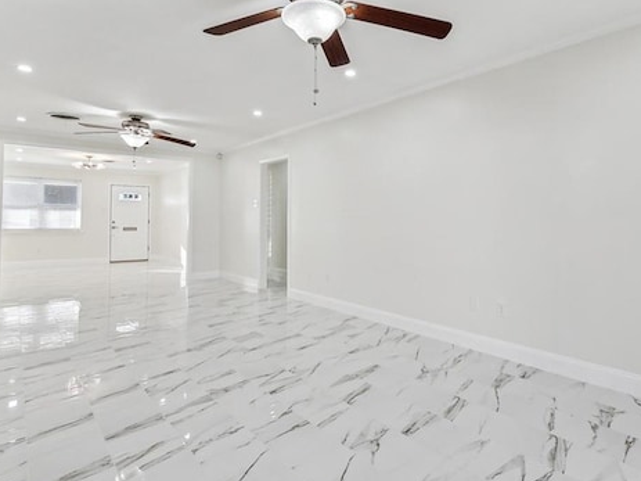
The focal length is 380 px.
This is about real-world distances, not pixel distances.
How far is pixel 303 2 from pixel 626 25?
2348mm

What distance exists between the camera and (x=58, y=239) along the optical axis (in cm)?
1037

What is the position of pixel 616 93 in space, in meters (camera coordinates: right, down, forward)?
(2.18, -1.08, 2.56)

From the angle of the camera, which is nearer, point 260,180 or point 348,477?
point 348,477

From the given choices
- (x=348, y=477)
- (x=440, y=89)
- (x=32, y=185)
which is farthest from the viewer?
(x=32, y=185)

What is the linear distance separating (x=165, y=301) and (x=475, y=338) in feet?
14.8

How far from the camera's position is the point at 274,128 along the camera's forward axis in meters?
5.95

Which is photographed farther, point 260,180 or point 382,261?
point 260,180

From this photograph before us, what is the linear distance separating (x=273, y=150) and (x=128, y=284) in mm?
3770

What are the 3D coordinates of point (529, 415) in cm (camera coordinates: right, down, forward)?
(132, 110, 227)

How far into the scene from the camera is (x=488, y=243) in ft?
11.1

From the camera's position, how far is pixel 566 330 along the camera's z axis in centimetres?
284

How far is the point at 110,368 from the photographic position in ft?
10.8

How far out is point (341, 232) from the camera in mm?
5078

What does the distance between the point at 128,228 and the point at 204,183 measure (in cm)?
436

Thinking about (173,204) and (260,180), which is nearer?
(260,180)

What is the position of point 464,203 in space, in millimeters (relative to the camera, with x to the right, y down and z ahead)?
(1416, -366, 3567)

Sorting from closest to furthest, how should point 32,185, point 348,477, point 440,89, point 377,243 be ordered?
point 348,477 → point 440,89 → point 377,243 → point 32,185

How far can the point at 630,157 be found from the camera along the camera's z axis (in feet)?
8.19

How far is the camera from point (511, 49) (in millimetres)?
3027

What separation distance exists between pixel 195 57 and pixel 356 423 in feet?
10.6

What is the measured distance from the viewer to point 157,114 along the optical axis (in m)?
5.29

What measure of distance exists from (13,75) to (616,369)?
19.7 ft
